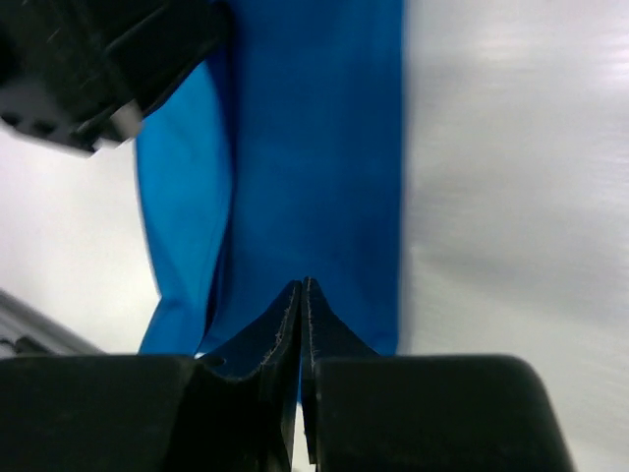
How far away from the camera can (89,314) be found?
0.38 metres

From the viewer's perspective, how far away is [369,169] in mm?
177

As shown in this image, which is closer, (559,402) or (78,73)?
(78,73)

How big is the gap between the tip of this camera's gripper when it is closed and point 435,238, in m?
0.07

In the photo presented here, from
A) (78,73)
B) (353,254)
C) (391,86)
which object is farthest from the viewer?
(353,254)

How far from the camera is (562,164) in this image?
0.453 feet

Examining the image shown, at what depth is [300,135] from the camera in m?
0.19

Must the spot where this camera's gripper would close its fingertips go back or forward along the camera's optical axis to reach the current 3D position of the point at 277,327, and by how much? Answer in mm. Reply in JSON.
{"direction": "back", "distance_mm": 54}

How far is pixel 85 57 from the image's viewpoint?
9.8cm

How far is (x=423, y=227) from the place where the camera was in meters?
0.17

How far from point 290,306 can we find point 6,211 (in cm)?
45.0

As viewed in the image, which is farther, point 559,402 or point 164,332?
point 164,332

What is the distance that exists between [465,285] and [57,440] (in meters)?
0.17

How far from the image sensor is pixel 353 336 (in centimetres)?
9.1

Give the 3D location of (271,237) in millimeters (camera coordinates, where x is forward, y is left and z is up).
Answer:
(216, 25, 1)

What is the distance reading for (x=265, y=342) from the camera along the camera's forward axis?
0.09m

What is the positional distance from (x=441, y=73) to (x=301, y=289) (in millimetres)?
100

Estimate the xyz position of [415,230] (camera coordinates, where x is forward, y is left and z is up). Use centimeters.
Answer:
(17.5, -4.5, 0.4)

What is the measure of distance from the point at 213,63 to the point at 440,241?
136mm

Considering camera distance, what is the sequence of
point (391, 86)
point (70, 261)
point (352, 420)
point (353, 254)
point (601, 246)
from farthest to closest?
point (70, 261)
point (353, 254)
point (391, 86)
point (601, 246)
point (352, 420)

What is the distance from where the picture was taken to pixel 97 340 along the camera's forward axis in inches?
15.29

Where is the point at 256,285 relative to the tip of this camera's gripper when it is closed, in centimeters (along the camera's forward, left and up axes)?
(8.3, 3.1, -0.9)

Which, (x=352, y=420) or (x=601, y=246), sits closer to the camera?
(x=352, y=420)

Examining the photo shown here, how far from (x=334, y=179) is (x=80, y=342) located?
378 mm

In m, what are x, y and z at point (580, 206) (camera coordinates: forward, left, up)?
(0.139, -0.095, 0.012)

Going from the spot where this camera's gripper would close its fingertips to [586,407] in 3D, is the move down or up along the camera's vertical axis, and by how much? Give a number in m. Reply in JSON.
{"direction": "down", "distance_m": 0.050}

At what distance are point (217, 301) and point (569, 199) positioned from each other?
196 mm
